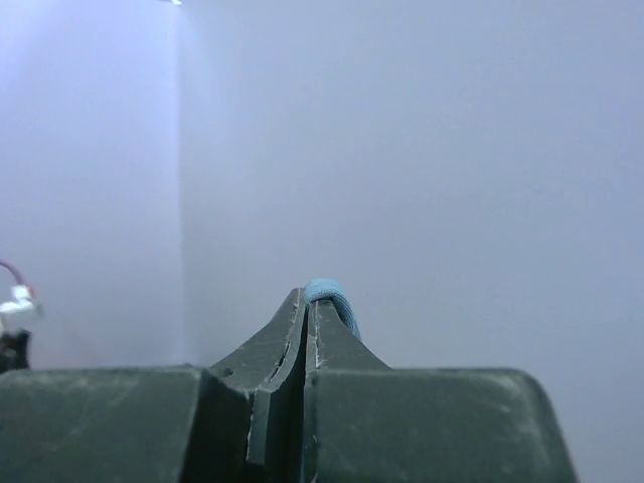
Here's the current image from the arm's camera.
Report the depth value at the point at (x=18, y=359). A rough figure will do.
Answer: It's roughly 59cm from the lens.
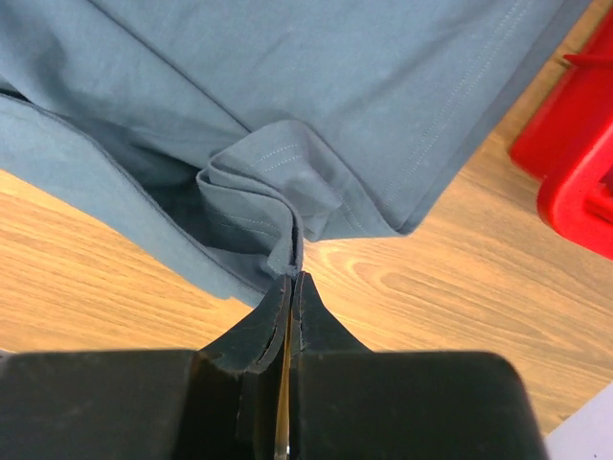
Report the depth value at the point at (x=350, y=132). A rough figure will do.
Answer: It's roughly 22cm from the lens.
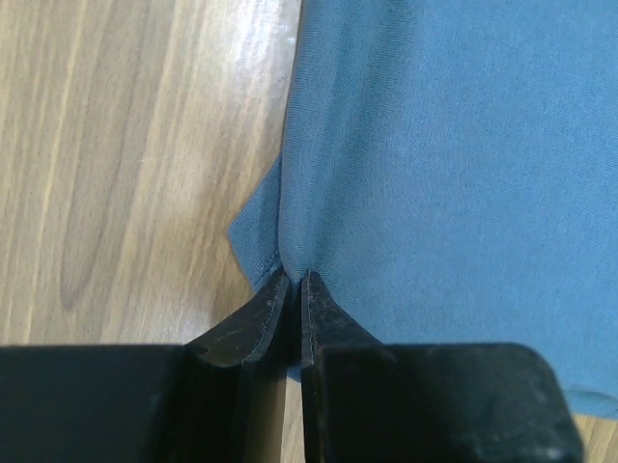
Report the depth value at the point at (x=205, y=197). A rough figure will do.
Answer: It's roughly 15cm from the lens.
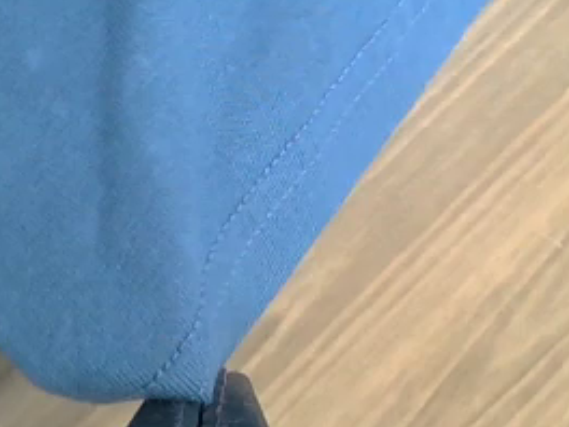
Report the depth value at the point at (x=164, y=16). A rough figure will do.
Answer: It's roughly 14cm from the lens.
